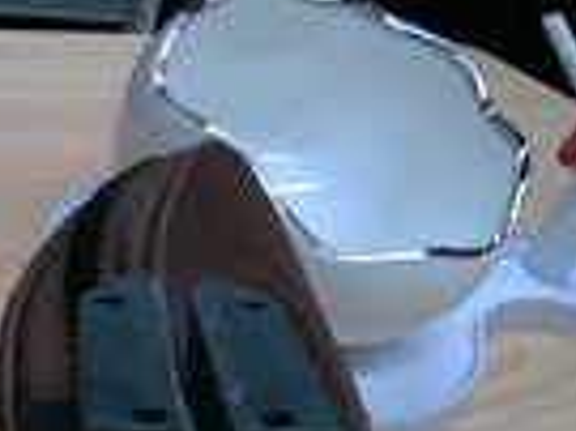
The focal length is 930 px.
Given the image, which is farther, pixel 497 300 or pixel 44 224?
pixel 497 300

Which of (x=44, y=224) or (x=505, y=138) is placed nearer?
(x=505, y=138)

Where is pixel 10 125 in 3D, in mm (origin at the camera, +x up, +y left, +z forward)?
(45, 135, 442)

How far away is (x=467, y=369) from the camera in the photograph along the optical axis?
350mm

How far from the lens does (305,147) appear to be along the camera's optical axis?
37.6 cm

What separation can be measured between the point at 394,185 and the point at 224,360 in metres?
0.283

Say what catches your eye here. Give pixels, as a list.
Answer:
- brown leather pouch (202, 249)

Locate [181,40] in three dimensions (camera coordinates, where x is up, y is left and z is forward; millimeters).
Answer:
(57, 36, 309)

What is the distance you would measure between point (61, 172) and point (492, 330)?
0.197 meters

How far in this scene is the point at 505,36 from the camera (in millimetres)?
1616

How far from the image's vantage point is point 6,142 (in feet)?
1.394

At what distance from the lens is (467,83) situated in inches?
14.06

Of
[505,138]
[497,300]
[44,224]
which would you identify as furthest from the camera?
[497,300]

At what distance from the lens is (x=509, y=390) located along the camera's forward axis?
0.372 meters

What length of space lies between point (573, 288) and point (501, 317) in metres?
0.045

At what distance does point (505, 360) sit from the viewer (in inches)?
15.35

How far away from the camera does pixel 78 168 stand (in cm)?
42.4

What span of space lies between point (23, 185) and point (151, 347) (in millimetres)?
322
